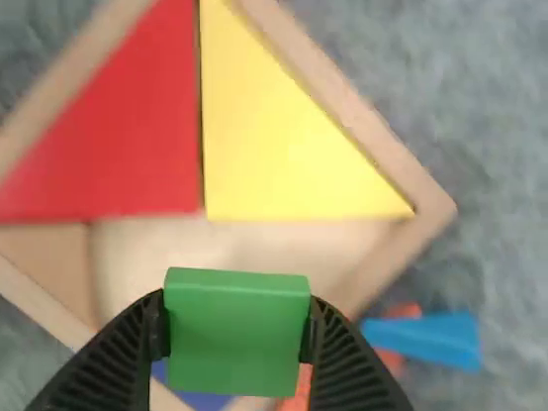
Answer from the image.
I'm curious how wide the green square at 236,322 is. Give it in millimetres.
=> ~35 mm
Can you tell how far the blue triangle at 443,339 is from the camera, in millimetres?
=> ~145 mm
